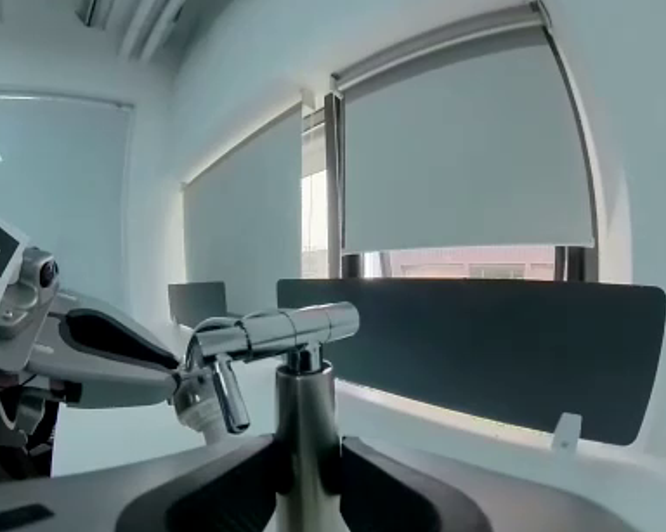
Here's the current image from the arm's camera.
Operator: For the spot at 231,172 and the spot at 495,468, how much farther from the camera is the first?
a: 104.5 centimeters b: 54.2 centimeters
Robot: a
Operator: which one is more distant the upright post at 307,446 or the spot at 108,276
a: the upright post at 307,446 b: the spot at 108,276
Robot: b
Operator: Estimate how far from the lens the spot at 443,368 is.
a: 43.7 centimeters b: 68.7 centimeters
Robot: a
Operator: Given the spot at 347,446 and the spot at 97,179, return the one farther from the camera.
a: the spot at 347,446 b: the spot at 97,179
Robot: b
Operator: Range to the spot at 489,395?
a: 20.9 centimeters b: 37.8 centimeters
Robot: b
